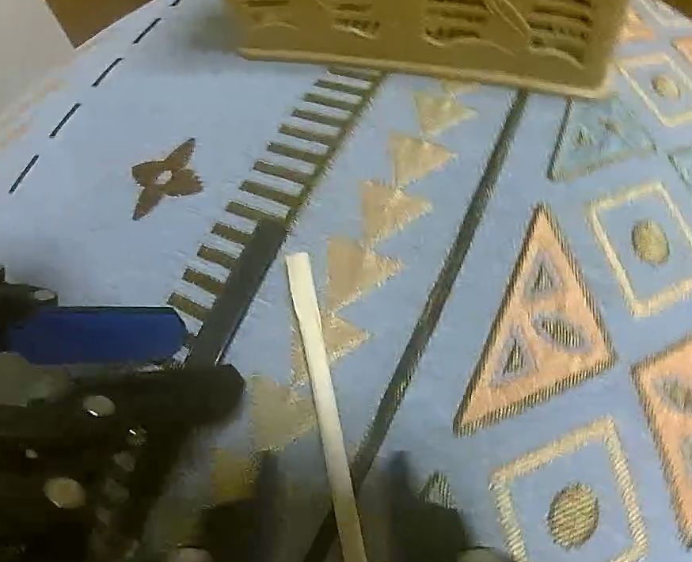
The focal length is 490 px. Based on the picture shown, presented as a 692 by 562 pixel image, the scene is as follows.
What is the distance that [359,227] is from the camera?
0.17 m

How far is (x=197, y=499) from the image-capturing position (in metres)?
0.14

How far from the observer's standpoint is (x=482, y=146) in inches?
7.24

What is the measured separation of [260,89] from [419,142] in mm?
83

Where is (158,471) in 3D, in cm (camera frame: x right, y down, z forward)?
(-6.2, 6.1, 14.4)

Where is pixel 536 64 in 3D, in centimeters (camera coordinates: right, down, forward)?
(8.1, -9.5, 18.4)

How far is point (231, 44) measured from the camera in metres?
0.24

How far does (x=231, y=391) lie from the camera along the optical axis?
0.13 m

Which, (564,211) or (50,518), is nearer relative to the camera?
(50,518)

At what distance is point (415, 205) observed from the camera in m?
0.17

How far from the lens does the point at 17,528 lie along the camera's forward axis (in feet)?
0.18

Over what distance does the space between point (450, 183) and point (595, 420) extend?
0.10m

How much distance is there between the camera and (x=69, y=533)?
6.3cm

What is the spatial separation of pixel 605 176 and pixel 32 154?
0.949 ft

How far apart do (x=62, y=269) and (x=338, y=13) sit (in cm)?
16.4

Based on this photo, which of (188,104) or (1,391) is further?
(188,104)

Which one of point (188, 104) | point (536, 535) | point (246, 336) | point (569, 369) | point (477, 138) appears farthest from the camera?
point (188, 104)

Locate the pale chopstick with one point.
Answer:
(338, 463)
